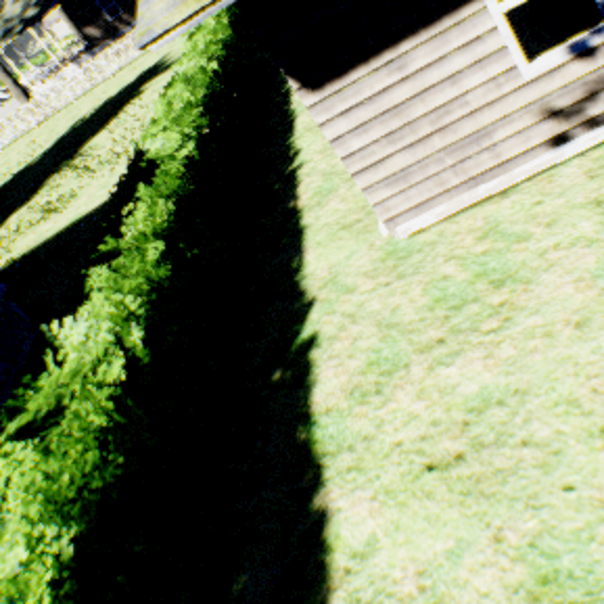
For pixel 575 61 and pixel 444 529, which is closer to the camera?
pixel 444 529

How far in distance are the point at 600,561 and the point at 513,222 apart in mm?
3470

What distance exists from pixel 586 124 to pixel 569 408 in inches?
130

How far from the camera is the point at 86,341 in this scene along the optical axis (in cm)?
644

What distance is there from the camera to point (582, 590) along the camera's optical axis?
14.1 feet

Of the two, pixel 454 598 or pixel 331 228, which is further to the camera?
pixel 331 228

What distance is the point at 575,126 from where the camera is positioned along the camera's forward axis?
22.5 feet

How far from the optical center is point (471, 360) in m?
5.97

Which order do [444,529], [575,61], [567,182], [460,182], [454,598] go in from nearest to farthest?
[454,598]
[444,529]
[575,61]
[567,182]
[460,182]

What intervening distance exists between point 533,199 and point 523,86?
3.90ft

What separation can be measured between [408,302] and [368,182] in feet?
4.61

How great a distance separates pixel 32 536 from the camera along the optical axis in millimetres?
4537

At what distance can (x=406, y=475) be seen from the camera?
18.2 feet

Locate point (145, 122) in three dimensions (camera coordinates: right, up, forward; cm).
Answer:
(-502, 578, 2065)

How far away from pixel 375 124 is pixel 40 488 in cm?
449

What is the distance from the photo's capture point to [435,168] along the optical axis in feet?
23.7

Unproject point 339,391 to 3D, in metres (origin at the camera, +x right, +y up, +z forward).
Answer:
(0.36, -0.78, 6.65)

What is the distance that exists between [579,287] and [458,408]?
1.47 m

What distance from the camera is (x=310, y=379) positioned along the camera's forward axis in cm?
703

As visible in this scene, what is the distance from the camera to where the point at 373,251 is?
7.99m

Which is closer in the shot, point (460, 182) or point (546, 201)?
point (546, 201)

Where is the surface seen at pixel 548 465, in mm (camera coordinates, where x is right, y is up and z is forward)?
(1690, -1056, 4930)

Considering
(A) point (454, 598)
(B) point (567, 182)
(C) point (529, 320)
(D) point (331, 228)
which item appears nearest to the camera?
(A) point (454, 598)
